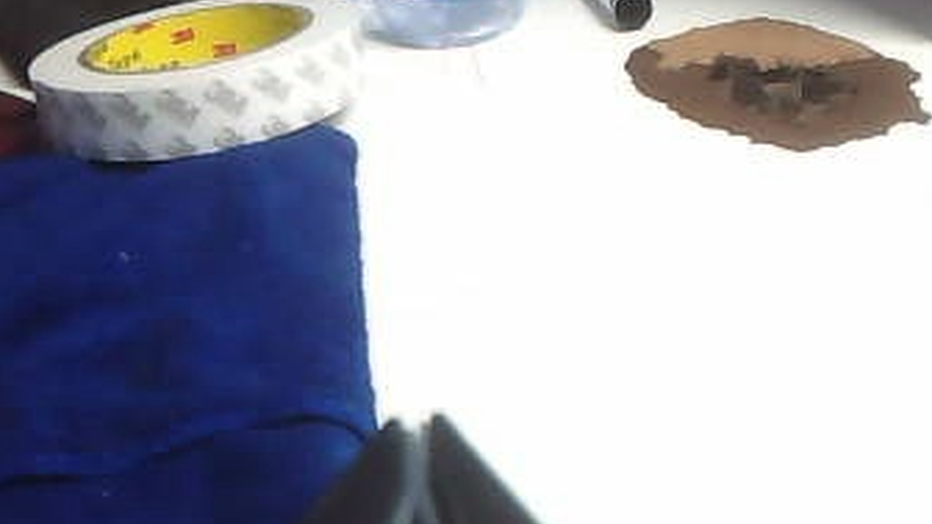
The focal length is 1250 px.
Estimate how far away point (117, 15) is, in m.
0.536
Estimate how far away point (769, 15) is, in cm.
49.0
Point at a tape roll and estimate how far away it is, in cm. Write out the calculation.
Pixel: (214, 73)
Edge pixels: (41, 111), (358, 43)
Span in the image = sqrt((358 - 41)^2 + (111 - 43)^2) = 324 px
True span: about 11.1 cm
Distance from the camera = focal length * true span / span in the image = 1250 * 11.1 / 324 = 42.8 cm
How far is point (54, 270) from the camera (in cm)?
37.0
